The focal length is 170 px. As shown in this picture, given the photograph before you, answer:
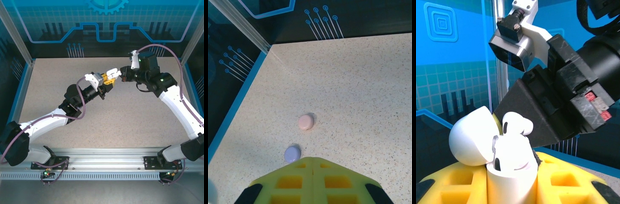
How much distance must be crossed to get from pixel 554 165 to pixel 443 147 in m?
0.617

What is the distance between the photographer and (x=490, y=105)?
2.595 ft

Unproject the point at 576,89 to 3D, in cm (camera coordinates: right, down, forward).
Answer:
(3.6, -0.8, 10.3)

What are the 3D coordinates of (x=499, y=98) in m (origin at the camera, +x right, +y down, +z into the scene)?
(-0.094, -0.020, 0.830)

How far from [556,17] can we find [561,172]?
2.173ft

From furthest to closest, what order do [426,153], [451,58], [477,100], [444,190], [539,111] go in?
1. [477,100]
2. [451,58]
3. [426,153]
4. [539,111]
5. [444,190]

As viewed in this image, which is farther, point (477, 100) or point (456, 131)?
point (477, 100)

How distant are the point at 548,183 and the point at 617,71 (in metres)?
0.100

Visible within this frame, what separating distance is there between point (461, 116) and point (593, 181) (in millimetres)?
645

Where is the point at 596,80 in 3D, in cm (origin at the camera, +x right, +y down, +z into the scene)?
(4.8, -1.3, 10.2)

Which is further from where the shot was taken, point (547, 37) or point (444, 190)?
point (547, 37)

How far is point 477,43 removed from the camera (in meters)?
0.681

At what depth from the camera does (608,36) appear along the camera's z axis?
13.5 centimetres

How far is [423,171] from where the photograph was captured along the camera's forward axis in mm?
545

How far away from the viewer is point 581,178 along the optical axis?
2.61 inches

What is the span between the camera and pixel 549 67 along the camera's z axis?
134mm

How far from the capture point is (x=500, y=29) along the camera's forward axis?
152mm

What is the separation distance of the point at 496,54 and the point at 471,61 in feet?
1.733

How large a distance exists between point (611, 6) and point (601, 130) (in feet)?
1.901

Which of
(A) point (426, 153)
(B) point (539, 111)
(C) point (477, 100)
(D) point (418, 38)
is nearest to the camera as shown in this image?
(B) point (539, 111)

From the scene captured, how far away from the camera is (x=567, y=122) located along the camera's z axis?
12.9 cm

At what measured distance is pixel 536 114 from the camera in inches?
5.00

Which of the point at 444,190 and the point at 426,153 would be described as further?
the point at 426,153
